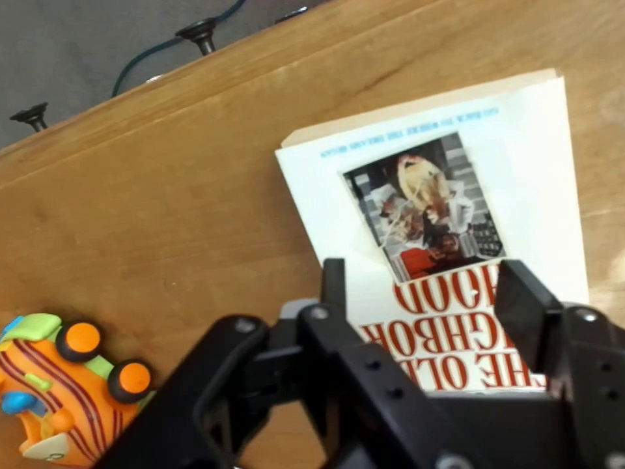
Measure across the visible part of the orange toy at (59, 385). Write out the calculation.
True size ≈ 8.8 cm
Endpoints: (25, 433), (100, 331)
Size in pixels = √((100 - 25)² + (433 - 331)²) = 127 px
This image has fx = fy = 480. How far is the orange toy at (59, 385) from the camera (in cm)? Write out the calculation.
Distance from the camera = focal length · true size / size in pixels = 480 · 8.8 / 127 = 33.3 cm
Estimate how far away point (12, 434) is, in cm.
39.8
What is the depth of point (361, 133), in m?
0.182
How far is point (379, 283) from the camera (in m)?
0.213
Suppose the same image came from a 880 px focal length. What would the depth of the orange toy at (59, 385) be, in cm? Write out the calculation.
Distance from the camera = focal length · true size / size in pixels = 880 · 8.8 / 127 = 61.0 cm
